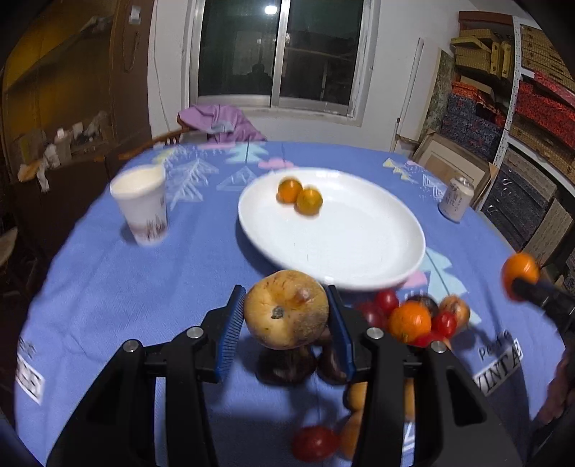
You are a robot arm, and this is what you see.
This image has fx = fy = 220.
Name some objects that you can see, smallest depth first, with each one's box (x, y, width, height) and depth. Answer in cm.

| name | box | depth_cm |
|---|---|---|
| red cherry tomato | [410, 330, 35, 17] | 13.1 |
| red cherry tomato | [432, 311, 25, 28] | 15.8 |
| red cherry tomato | [355, 301, 33, 28] | 16.7 |
| red cherry tomato | [374, 288, 25, 29] | 19.5 |
| white paper cup | [110, 165, 57, 80] | 19.5 |
| white plate | [238, 168, 188, 123] | 29.3 |
| white can | [438, 177, 36, 46] | 34.8 |
| wooden chair | [118, 127, 87, 34] | 93.4 |
| purple cloth | [179, 105, 88, 38] | 93.5 |

